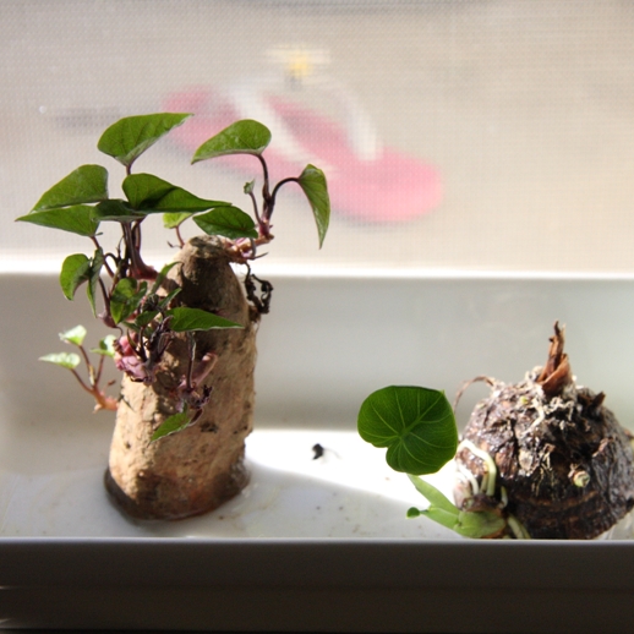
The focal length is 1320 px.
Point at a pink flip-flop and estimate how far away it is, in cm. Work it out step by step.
Location: (323, 148)
Opposite edges: (167, 99), (438, 202)
Span in pixels = sqrt((438 - 167)^2 + (202 - 99)^2) = 290 px
Real span ≈ 23.0 cm
Depth = focal length * real span / span in pixels = 1320 * 23.0 / 290 = 104.7 cm
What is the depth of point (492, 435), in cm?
80.3
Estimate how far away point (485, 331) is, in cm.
93.7
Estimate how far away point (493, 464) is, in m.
0.790
